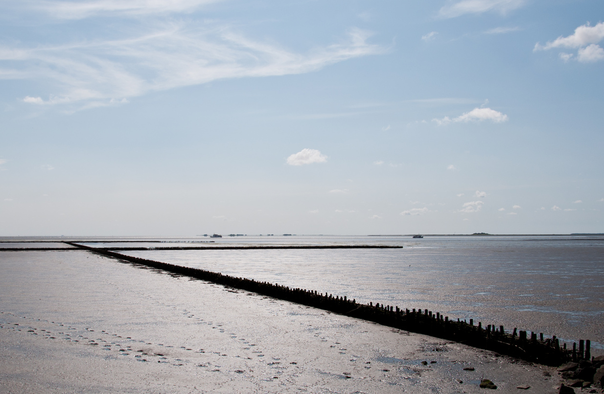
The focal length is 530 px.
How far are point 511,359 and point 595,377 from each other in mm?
2407

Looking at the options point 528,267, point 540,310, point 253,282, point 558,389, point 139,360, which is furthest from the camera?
point 528,267

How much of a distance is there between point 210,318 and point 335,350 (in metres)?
6.95

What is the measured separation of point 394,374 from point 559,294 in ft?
66.6

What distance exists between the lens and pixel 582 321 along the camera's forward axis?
19.3m

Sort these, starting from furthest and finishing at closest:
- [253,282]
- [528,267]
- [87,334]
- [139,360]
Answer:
[528,267]
[253,282]
[87,334]
[139,360]

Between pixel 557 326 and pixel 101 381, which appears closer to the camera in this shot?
pixel 101 381

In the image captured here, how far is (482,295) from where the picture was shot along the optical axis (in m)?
27.6

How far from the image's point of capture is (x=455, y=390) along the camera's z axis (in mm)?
10201

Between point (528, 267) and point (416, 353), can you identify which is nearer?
point (416, 353)

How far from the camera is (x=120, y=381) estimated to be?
10.6m

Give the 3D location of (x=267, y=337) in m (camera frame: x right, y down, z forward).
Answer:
(-1.04, 4.26, 15.81)

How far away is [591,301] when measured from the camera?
25.1 meters

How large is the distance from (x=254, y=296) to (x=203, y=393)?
1737 centimetres

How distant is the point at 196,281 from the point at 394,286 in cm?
1321

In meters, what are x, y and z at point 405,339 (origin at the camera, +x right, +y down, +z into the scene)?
(3.11, 4.29, 15.81)

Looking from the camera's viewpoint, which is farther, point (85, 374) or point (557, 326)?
point (557, 326)

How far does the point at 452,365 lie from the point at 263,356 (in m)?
4.61

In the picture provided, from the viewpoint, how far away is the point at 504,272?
45.3 metres

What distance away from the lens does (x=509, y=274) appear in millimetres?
43082

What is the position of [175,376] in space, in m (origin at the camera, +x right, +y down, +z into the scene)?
(-2.66, 3.78, 10.99)

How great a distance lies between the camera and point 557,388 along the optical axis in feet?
34.6

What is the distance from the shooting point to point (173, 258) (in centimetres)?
7525
